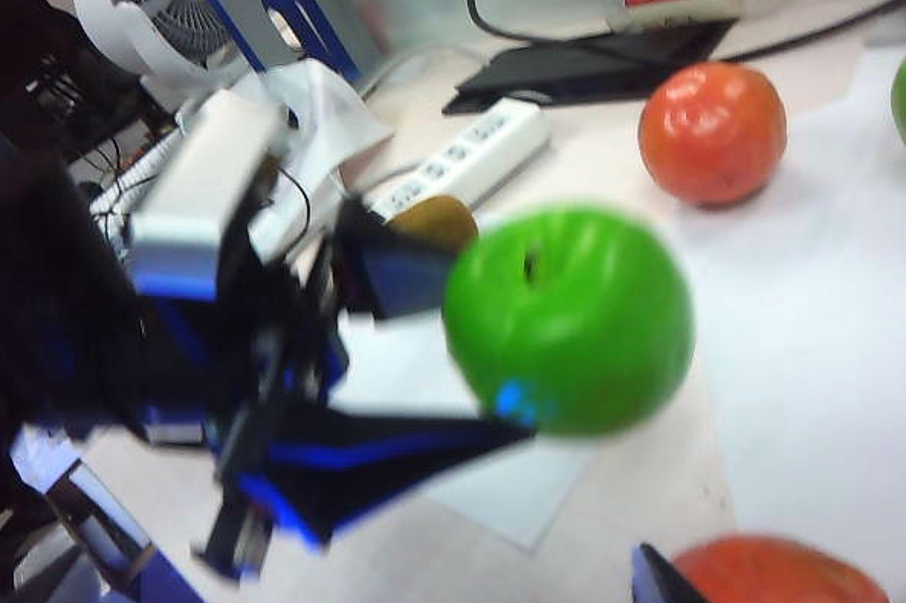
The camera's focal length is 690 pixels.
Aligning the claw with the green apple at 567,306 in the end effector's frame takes 47 mm to the right and 28 mm down.
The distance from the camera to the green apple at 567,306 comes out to 199 mm.
